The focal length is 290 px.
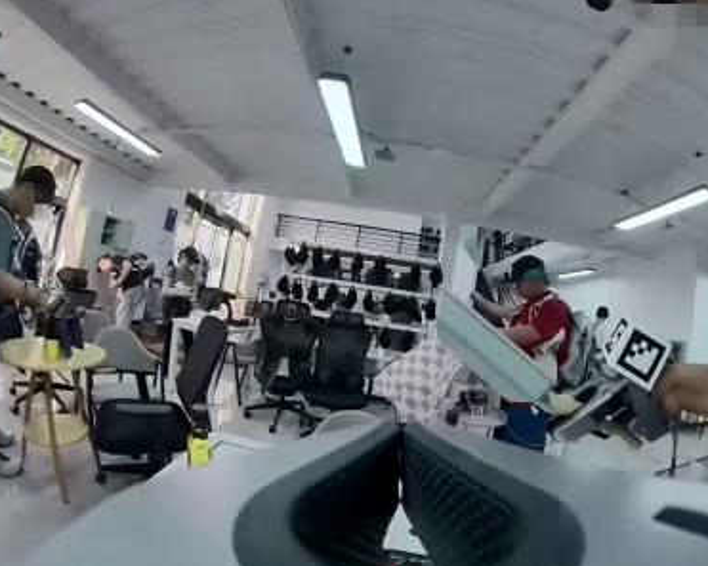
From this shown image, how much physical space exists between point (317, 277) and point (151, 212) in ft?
12.141

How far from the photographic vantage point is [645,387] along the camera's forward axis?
230 mm

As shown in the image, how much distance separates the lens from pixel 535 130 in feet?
6.473

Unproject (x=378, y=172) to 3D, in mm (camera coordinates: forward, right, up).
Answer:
(3505, 292, 1403)

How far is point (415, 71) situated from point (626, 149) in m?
1.962

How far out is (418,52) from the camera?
155.7 cm

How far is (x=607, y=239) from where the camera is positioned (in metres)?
3.457

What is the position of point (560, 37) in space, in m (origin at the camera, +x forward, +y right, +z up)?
(1.087, 1.117, 1.433)

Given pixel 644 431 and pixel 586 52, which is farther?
pixel 586 52

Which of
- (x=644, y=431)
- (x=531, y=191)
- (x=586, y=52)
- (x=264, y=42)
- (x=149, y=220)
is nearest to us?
(x=644, y=431)

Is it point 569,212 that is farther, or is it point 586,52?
point 569,212

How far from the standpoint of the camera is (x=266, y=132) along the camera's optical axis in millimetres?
2965

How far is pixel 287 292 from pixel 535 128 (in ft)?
10.195

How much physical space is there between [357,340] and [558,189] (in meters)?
2.864

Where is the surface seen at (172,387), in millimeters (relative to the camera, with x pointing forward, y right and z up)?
(2747, -1923, -1082)

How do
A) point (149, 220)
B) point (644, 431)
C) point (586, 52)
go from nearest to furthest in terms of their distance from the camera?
point (644, 431) < point (586, 52) < point (149, 220)

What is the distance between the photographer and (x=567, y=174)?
2.427 metres

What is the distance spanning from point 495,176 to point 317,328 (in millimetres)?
2559

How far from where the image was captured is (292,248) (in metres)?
3.533

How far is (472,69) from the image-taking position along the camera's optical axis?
1.580m

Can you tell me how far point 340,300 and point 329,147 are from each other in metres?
1.764

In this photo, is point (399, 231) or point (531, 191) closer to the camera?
point (531, 191)

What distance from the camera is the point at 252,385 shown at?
3283 mm
